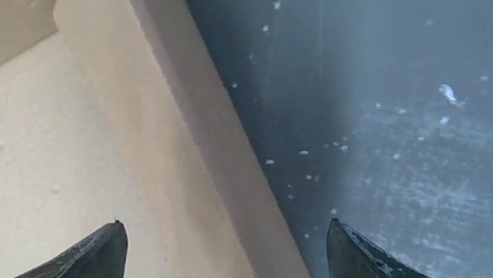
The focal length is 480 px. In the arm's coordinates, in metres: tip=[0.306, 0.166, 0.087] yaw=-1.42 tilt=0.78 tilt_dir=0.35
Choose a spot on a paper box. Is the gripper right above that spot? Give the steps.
Paper box: pixel (51, 105)
Spot straight below the gripper: (229, 229)
Gap right in the image ≈ -0.099 m
Gap up in the image ≈ 0.039 m
Image right, in the arm's axes = (cos(yaw), sin(yaw)) = (cos(-1.42), sin(-1.42)) = (0.150, -0.989)
Image up, in the arm's axes = (-sin(yaw), cos(yaw)) = (0.989, 0.150)
Move = gap right × image right + gap up × image up = -0.099 × (0.150, -0.989) + 0.039 × (0.989, 0.150) = (0.024, 0.104) m
Goal = tip + move = (0.306, 0.166) + (0.024, 0.104) = (0.330, 0.270) m
Length of the move = √(0.024² + 0.104²) = 0.107 m
Lined up (within 0.02 m)? 0.107 ≥ 0.02, so no
